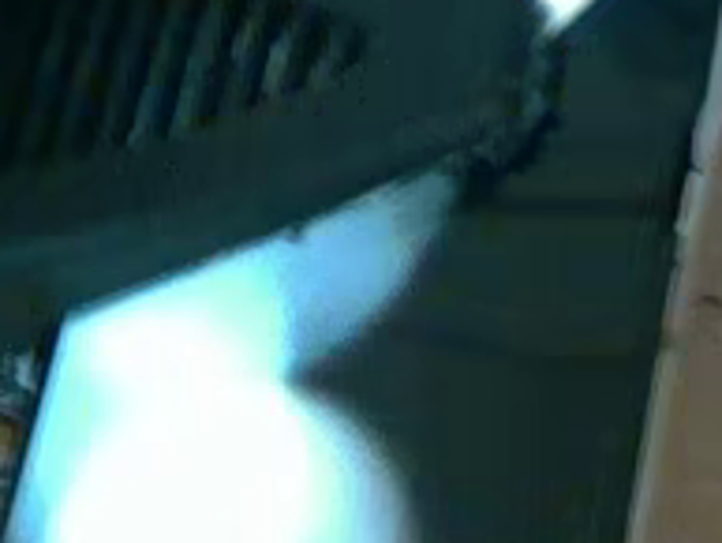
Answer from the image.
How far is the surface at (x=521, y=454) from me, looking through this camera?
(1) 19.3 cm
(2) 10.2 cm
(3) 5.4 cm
2
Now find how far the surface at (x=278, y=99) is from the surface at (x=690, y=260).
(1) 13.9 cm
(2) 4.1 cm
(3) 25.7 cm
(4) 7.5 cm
2
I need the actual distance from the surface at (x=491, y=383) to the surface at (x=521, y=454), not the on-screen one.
0.7 cm
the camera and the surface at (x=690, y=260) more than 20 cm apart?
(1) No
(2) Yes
1
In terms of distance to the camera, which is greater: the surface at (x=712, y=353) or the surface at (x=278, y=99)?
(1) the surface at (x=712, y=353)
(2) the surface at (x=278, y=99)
1
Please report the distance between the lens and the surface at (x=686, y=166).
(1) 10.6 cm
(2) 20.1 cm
1
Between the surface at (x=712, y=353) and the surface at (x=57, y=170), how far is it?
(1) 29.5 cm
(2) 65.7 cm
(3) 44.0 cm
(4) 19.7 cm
4
